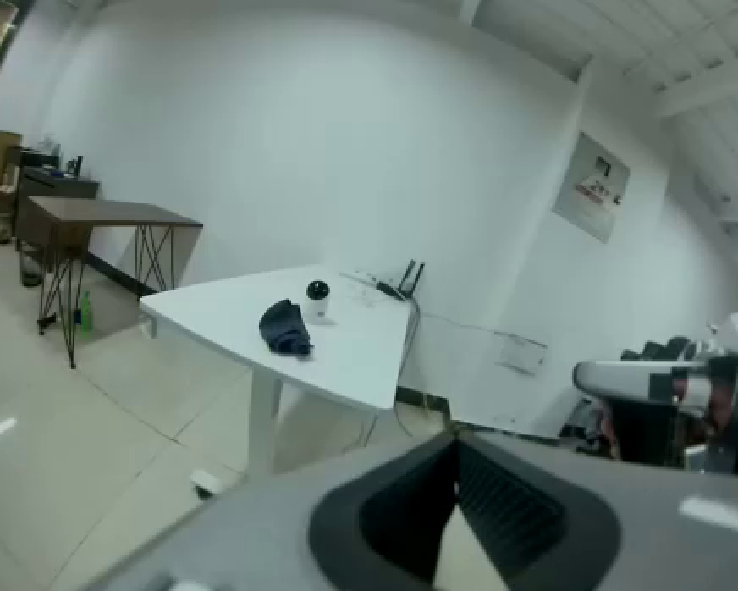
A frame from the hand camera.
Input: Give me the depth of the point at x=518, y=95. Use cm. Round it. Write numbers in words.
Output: One hundred fourteen centimetres.
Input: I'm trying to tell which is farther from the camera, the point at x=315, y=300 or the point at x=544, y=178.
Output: The point at x=544, y=178.
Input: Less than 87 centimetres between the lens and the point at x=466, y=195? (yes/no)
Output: No.
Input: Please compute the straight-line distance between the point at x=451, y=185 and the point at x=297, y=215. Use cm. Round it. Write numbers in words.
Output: Ninety-three centimetres.
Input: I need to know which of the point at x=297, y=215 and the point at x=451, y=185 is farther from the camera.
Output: The point at x=297, y=215.
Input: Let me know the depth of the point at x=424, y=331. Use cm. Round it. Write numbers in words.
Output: One hundred forty-seven centimetres.
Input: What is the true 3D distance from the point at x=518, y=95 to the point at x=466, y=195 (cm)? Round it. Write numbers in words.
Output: Seventy-four centimetres.
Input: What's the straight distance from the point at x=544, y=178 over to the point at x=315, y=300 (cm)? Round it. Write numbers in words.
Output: One hundred forty-four centimetres.
